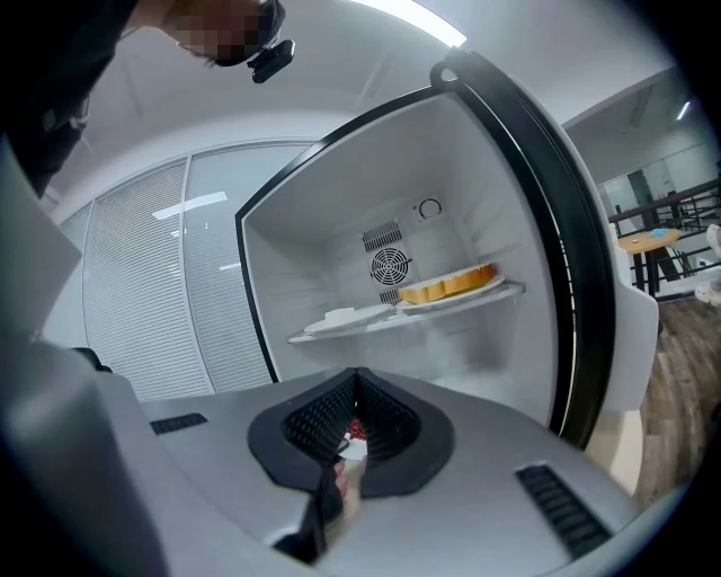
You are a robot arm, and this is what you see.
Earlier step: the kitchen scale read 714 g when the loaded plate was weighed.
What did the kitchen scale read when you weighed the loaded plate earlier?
The kitchen scale read 714 g.
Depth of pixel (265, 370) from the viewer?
85.9 centimeters.
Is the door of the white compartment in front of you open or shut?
The door is open.
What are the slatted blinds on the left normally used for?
Blocking light and giving privacy
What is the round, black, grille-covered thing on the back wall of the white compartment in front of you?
It is a fan vent.
